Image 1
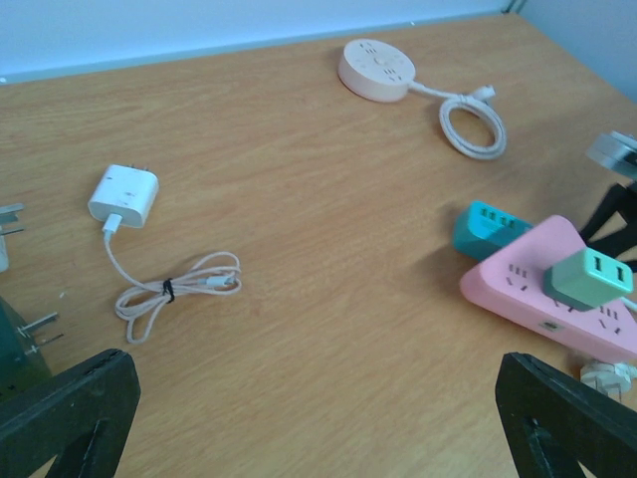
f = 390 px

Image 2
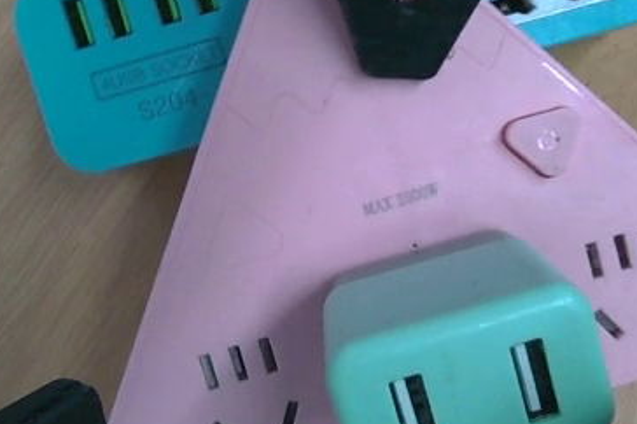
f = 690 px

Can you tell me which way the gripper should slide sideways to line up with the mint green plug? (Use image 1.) Right
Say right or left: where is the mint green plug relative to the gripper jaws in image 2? Right
